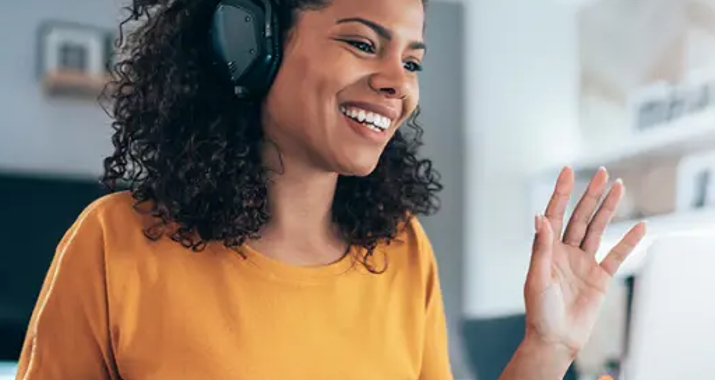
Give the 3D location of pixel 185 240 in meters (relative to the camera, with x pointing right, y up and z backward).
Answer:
(-0.18, -0.05, -0.92)

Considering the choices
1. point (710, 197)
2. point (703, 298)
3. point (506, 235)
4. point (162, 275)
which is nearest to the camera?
point (703, 298)

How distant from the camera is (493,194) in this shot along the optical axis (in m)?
4.07

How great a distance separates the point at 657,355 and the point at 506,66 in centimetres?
348

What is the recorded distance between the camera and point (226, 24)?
92cm

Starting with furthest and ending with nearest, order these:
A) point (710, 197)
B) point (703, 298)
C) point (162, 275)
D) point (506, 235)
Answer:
point (506, 235) > point (710, 197) > point (162, 275) > point (703, 298)

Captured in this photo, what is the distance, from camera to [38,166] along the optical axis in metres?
3.48

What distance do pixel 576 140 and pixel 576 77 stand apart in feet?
0.99

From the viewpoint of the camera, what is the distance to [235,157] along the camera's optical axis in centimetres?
93

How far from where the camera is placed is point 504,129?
13.4ft

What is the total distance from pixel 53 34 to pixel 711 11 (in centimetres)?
259

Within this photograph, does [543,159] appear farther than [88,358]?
Yes

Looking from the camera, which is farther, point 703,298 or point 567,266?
point 567,266

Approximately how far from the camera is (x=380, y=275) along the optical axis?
1.00 meters

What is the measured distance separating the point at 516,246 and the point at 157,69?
3.32 metres

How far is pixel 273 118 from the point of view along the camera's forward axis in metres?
0.92

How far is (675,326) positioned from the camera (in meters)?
0.76

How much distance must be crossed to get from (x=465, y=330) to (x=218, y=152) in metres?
1.35

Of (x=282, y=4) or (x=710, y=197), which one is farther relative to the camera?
(x=710, y=197)

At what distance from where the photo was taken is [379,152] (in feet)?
2.92

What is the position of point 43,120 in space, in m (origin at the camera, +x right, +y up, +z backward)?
(-1.27, 0.28, -3.50)

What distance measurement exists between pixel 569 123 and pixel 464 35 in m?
0.65

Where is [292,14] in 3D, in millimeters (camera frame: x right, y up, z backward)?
(-68, 184, -910)
